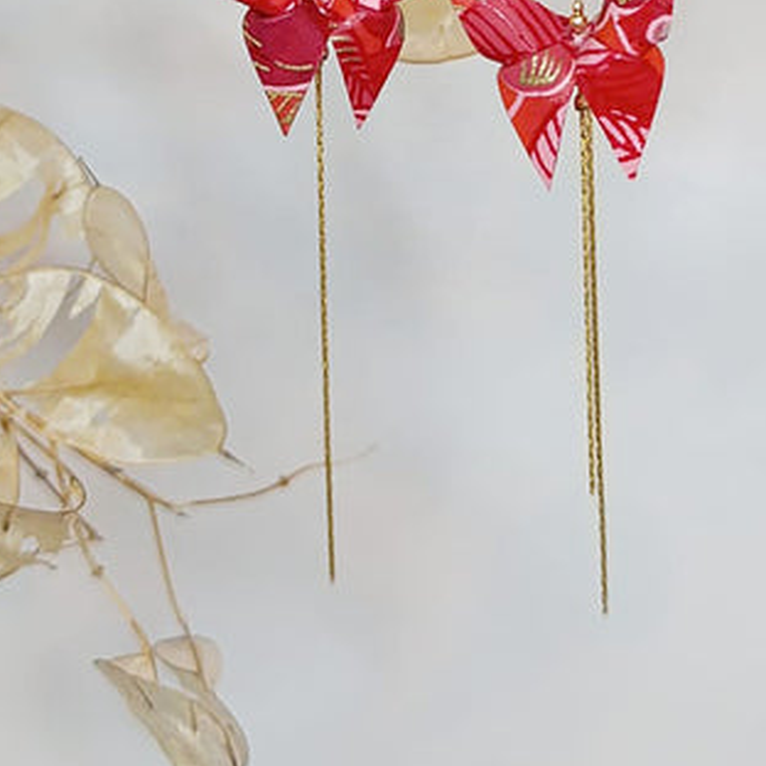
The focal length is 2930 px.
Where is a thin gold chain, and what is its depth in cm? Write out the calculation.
Location: (592, 349)
Opposite edges: (583, 104), (602, 610)
Span in pixels = √((602 − 583)² + (610 − 104)²) = 506 px
Real span ≈ 6.7 cm
Depth = focal length × real span ÷ span in pixels = 2930 × 6.7 ÷ 506 = 38.8 cm
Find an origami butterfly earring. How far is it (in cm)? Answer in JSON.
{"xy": [578, 74], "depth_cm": 37.6}
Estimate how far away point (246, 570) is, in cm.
46.7
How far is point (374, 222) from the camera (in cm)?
47.0
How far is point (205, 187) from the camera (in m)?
0.466
